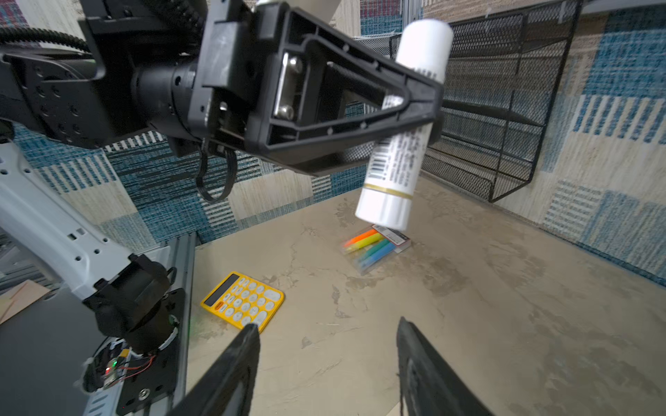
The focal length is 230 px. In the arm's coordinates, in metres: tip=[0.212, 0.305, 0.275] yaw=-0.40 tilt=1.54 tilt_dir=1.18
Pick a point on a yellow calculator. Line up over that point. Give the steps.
Yellow calculator: at (243, 301)
Going straight down, the gripper lands: below the picture
Offset right in the picture ≈ -0.185 m
Offset up in the picture ≈ 0.242 m
Picture right, in the arm's axes = (cos(yaw), sin(yaw)) = (cos(-0.40), sin(-0.40)) = (0.921, -0.389)
Picture up, in the arm's axes = (-sin(yaw), cos(yaw)) = (0.389, 0.921)
Move = offset right × picture right + offset up × picture up = -0.185 × (0.921, -0.389) + 0.242 × (0.389, 0.921) = (-0.076, 0.295) m
Goal = tip + move = (0.212, 0.305) + (-0.076, 0.295) = (0.136, 0.600) m
Length of the move = √((-0.076)² + 0.295²) = 0.305 m
Lined up to begin with (within 0.02 m)? 0.305 ≥ 0.02, so no
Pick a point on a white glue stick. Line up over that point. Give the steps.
White glue stick: at (396, 172)
Going straight down, the gripper lands: below the picture
Offset right in the picture ≈ 0.038 m
Offset up in the picture ≈ 0.042 m
Picture right, in the arm's axes = (cos(yaw), sin(yaw)) = (cos(-0.40), sin(-0.40)) = (0.921, -0.389)
Picture up, in the arm's axes = (-sin(yaw), cos(yaw)) = (0.389, 0.921)
Move = offset right × picture right + offset up × picture up = 0.038 × (0.921, -0.389) + 0.042 × (0.389, 0.921) = (0.051, 0.024) m
Goal = tip + move = (0.212, 0.305) + (0.051, 0.024) = (0.263, 0.329) m
Length of the move = √(0.051² + 0.024²) = 0.056 m
Lined up to begin with (within 0.02 m)? 0.056 ≥ 0.02, so no
